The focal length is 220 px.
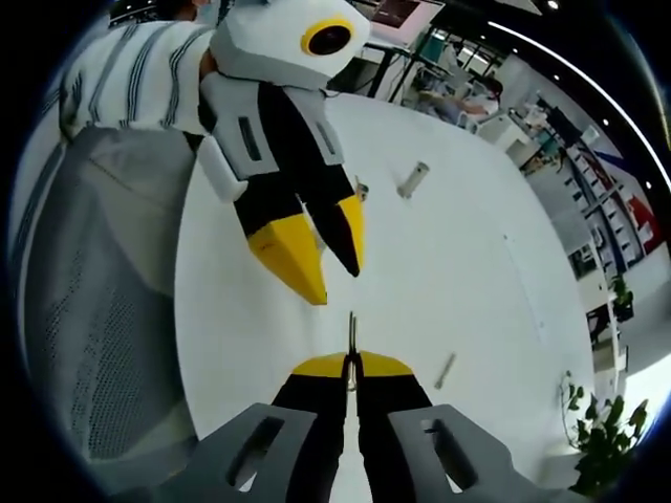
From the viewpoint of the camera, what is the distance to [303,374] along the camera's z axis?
79 mm

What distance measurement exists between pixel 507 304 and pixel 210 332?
438mm

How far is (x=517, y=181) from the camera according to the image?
0.65 metres

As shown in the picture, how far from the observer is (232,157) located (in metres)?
0.07

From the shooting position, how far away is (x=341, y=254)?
5.34 inches

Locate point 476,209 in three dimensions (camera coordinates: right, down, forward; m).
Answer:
(0.273, -0.098, 0.406)

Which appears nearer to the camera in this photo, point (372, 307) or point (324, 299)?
point (324, 299)

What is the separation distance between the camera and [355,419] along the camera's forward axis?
174 millimetres

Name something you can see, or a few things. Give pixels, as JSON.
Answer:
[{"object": "cotter pin", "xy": [353, 333]}]

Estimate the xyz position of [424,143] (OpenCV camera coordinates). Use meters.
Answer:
(0.187, -0.274, 0.470)

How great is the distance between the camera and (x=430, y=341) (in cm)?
23.7

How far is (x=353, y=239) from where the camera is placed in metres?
0.13

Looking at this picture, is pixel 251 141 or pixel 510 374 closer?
pixel 251 141

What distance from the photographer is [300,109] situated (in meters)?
0.11

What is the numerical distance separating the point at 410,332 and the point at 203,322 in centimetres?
21.9

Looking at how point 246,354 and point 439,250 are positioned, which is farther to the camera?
point 439,250

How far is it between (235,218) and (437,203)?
321 mm

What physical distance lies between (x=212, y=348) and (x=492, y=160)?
90.6 centimetres
